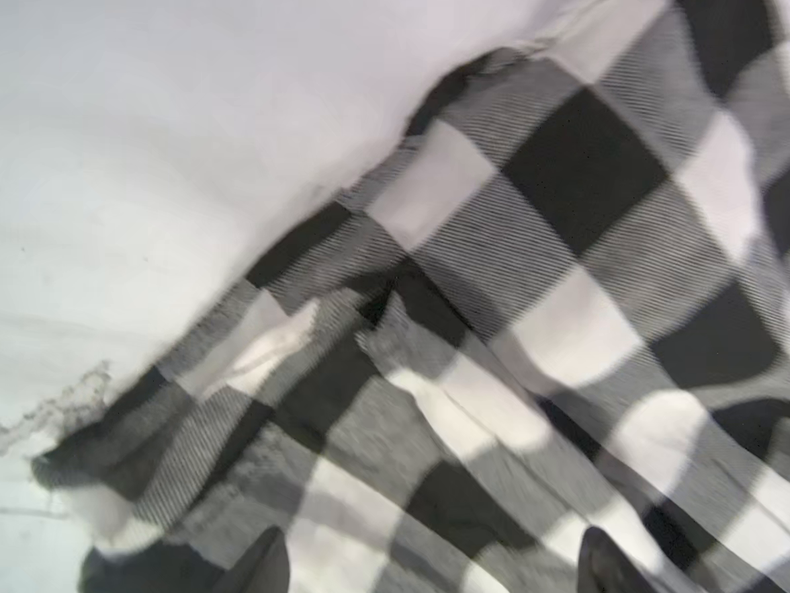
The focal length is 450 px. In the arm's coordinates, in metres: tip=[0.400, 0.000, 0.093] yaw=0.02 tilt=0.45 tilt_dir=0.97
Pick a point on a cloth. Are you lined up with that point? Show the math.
Cloth: at (572, 235)
Spot straight below the gripper: (379, 423)
Error right in the image ≈ 0.059 m
Error up in the image ≈ 0.064 m
Image right, in the arm's axes = (cos(yaw), sin(yaw)) = (cos(0.02), sin(0.02)) = (1.000, 0.020)
Image up, in the arm's axes = (-sin(yaw), cos(yaw)) = (-0.020, 1.000)
Move = error right × image right + error up × image up = 0.059 × (1.000, 0.020) + 0.064 × (-0.020, 1.000) = (0.058, 0.065) m
New position = tip + move = (0.400, 0.000) + (0.058, 0.065) = (0.458, 0.065) m
Length of the move = √(0.058² + 0.065²) = 0.087 m
Lined up (within 0.02 m)? 0.087 ≥ 0.02, so no
